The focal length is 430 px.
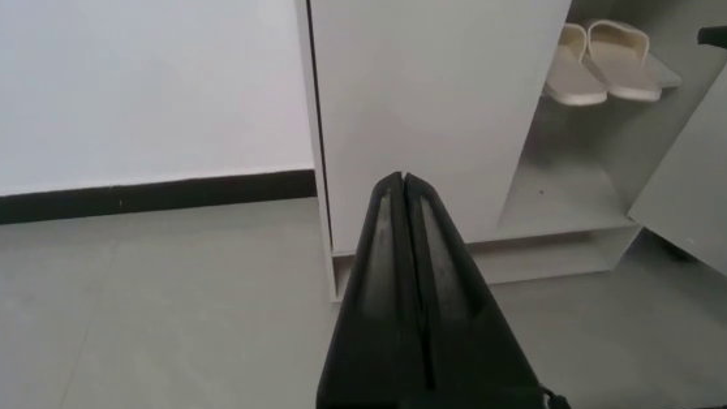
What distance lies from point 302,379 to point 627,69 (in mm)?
698

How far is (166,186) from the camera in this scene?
34.62 inches

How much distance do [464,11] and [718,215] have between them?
53.0cm

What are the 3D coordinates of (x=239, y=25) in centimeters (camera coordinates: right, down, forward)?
(-20.5, -29.6, 70.1)

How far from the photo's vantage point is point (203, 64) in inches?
29.00

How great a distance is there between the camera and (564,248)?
0.869 metres

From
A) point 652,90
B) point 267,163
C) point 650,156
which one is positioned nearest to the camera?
point 652,90

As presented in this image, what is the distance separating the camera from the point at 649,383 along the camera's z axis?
726mm

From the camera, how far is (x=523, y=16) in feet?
1.474

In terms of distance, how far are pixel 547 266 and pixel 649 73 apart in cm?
39.9

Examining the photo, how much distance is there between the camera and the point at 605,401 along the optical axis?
0.709 m

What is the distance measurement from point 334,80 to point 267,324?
48.9 centimetres

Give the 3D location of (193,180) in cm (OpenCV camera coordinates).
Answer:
(-35.1, -5.0, 87.9)

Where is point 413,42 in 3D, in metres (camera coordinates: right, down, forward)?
(0.054, -0.173, 0.450)

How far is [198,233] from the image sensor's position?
2.910ft

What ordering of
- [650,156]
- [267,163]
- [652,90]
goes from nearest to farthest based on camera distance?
[652,90] < [650,156] < [267,163]

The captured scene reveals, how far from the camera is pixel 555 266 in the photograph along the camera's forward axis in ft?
2.775

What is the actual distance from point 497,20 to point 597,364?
2.076 ft

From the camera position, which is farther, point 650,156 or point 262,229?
point 262,229

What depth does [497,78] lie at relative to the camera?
499mm

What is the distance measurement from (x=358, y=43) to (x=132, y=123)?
0.551 m

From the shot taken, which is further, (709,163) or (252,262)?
(252,262)

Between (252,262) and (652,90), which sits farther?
(252,262)
